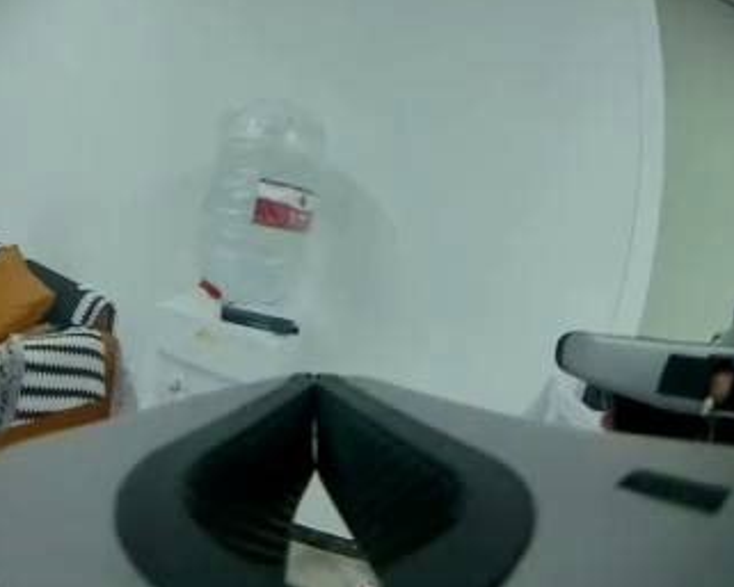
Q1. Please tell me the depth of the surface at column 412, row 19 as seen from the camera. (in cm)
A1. 86.5 centimeters.

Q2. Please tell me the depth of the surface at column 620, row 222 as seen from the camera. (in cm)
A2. 93.8 centimeters.

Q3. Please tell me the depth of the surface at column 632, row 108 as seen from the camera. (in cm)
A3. 87.6 centimeters.

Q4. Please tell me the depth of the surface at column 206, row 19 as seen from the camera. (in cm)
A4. 90.5 centimeters.

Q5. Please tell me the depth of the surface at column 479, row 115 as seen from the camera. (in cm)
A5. 90.4 centimeters.

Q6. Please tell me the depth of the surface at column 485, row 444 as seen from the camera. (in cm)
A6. 7.0 centimeters.

